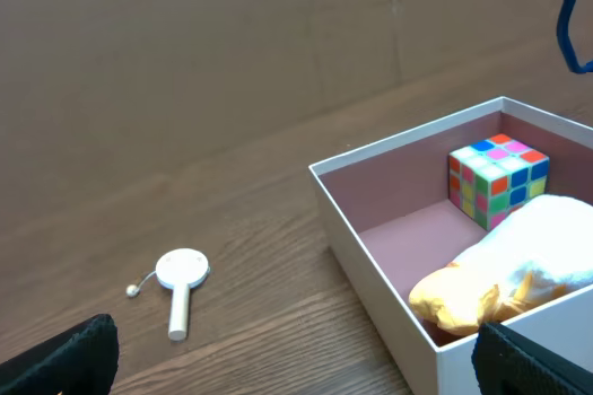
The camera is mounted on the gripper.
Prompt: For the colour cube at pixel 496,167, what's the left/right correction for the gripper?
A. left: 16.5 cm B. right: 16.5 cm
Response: B. right: 16.5 cm

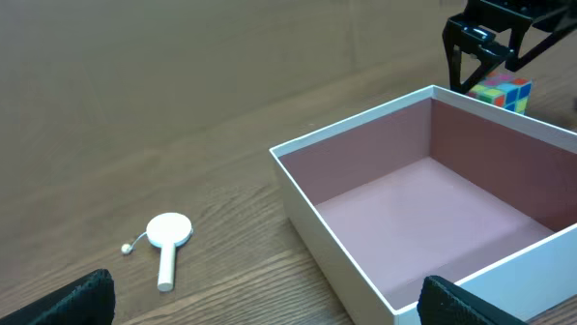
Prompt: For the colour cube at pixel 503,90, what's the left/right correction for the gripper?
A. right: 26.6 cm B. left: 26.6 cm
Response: A. right: 26.6 cm

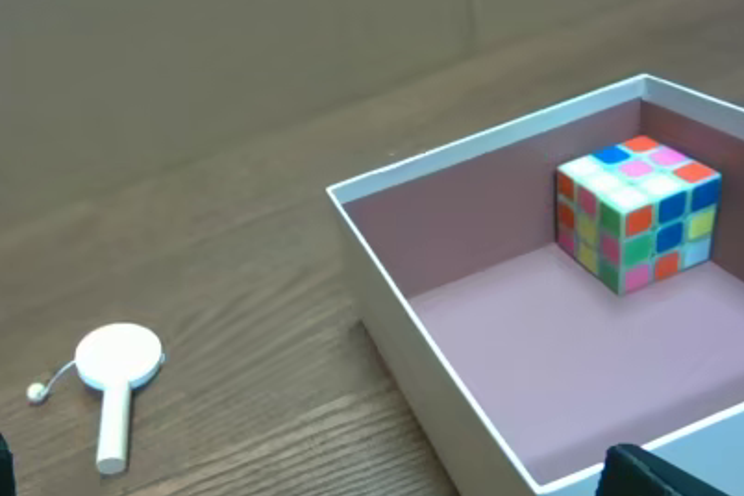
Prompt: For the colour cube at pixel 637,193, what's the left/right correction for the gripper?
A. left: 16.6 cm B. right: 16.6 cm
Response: B. right: 16.6 cm

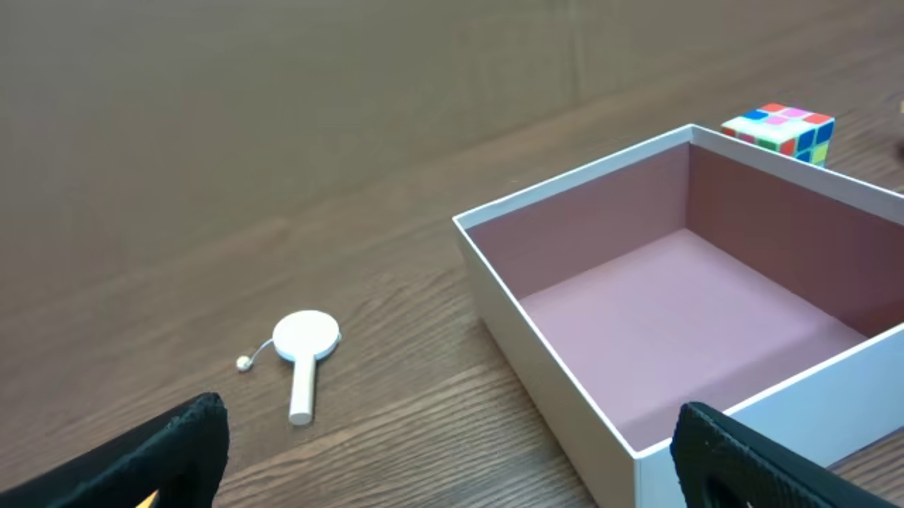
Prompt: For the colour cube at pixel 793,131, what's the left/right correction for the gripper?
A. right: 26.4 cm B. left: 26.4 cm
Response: A. right: 26.4 cm

